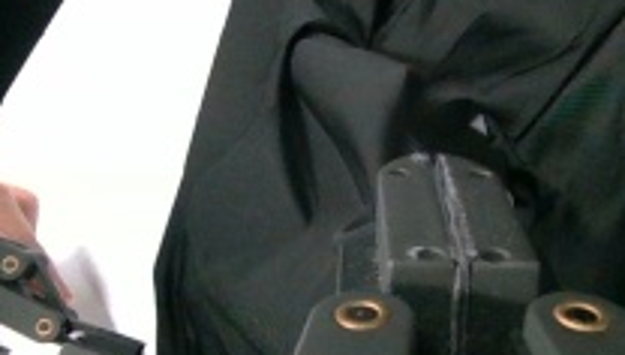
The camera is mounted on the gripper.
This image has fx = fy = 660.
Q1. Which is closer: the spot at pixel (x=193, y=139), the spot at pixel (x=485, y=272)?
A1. spot at pixel (x=485, y=272)

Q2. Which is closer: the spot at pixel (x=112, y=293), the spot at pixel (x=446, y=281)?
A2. spot at pixel (x=446, y=281)

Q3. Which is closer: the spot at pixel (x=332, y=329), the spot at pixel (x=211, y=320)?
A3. spot at pixel (x=332, y=329)

